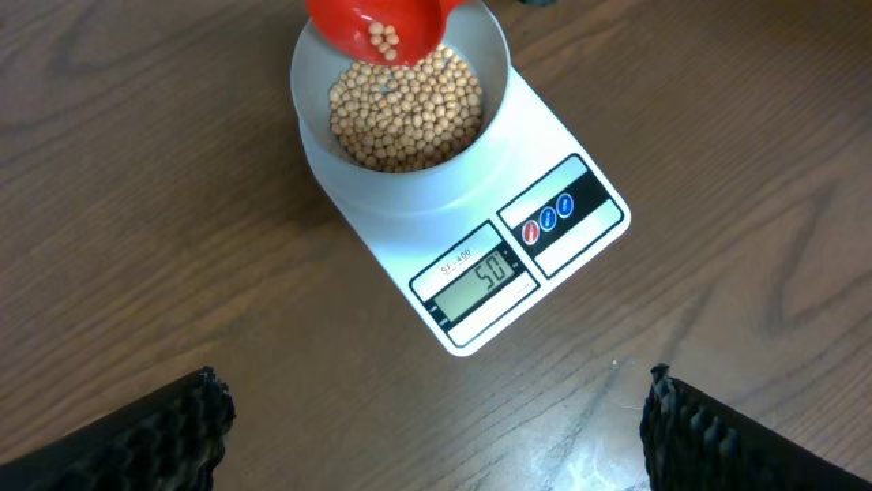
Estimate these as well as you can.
In order to align with the display, should the arm translate left or right?
Right.

Measure how far the scale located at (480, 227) is from the gripper's fingertips. [mm] No need to be exact.
199 millimetres.

how far in front of the tool tip is the display, along the approach
[mm] No need to be exact.
179 millimetres.

